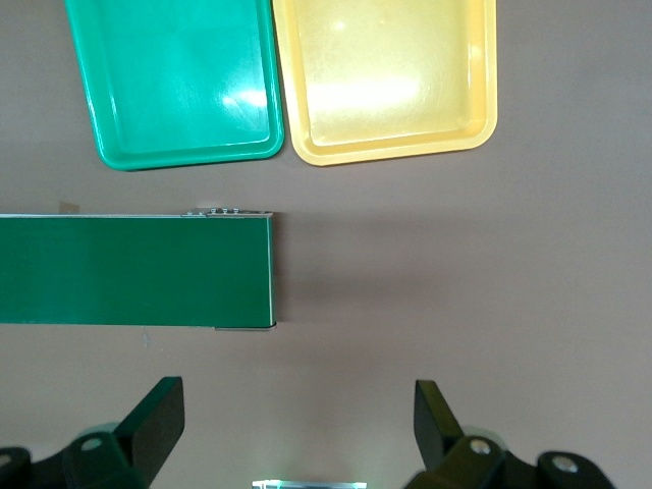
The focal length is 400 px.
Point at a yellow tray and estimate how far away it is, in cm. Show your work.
Position in the image: (390, 78)
Edge pixels: (284, 83), (495, 79)
Span in pixels = sqrt((495 - 284)^2 + (83 - 79)^2) = 211 px
Physical span ≈ 26.7 cm
Distance from the camera = focal length * physical span / span in pixels = 400 * 26.7 / 211 = 50.6 cm
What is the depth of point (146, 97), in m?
0.529
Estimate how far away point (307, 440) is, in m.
0.654
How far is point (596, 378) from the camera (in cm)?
61.2
